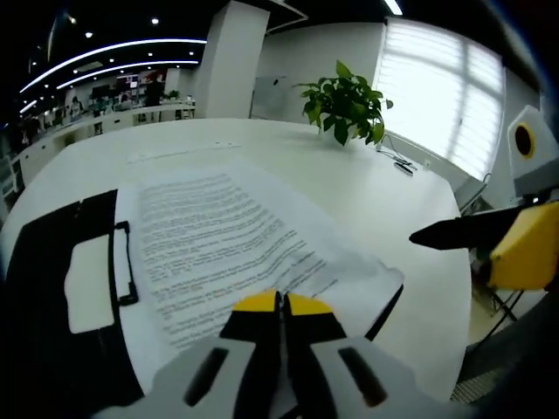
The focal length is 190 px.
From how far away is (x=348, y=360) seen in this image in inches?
1.80

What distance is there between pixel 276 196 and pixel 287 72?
3392mm

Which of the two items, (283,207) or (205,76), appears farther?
(205,76)

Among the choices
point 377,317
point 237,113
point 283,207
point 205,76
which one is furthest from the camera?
point 237,113

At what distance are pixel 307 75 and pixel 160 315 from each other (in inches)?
127.54

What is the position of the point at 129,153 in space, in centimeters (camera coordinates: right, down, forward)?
(-37.5, -13.9, 32.4)

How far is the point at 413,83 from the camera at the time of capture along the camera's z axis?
54.02 inches

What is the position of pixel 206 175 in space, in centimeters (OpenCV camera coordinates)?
(-11.2, -5.0, 25.5)

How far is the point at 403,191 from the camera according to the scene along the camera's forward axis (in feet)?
1.388

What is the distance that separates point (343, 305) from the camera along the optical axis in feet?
0.376

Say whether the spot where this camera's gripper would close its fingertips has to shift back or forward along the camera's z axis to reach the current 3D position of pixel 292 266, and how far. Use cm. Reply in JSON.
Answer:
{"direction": "forward", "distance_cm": 2.8}

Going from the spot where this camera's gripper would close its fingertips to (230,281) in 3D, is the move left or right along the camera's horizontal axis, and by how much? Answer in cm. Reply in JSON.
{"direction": "left", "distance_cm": 4.0}

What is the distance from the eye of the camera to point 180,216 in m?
0.168

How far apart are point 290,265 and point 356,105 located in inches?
23.71

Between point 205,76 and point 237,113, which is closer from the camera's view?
point 205,76

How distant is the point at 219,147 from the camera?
1.378 feet

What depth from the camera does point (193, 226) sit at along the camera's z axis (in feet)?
0.529

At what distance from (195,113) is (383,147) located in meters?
2.738

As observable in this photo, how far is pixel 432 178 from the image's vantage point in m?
0.854

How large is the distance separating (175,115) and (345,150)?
4.683 m

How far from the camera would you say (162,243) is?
0.134m

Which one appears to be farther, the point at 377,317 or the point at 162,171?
the point at 162,171

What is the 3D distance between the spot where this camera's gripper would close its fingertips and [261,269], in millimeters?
31

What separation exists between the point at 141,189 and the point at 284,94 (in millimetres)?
3199

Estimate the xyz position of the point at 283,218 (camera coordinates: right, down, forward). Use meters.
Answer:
(0.002, 0.010, 0.199)

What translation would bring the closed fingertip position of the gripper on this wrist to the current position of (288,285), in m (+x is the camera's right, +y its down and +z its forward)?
(0.002, -0.003, 0.011)

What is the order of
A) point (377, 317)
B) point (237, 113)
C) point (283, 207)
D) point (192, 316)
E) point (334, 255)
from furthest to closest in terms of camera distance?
point (237, 113)
point (283, 207)
point (334, 255)
point (377, 317)
point (192, 316)
